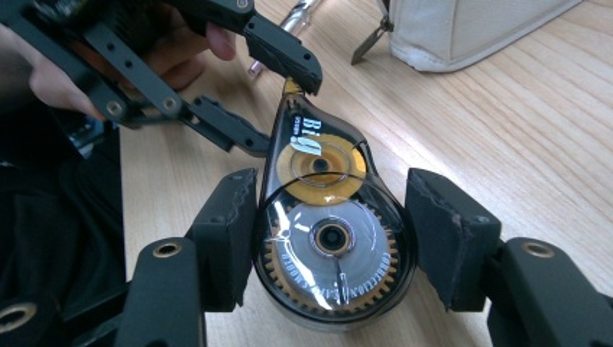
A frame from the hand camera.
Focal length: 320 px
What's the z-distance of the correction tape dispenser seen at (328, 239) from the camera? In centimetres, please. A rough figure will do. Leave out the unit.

8

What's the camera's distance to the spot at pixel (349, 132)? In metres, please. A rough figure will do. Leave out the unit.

0.10

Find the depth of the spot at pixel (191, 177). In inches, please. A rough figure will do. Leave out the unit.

7

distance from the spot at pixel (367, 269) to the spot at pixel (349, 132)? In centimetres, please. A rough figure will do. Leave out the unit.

5

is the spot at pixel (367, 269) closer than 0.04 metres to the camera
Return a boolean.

False

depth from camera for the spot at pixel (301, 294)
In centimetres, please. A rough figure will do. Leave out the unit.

8

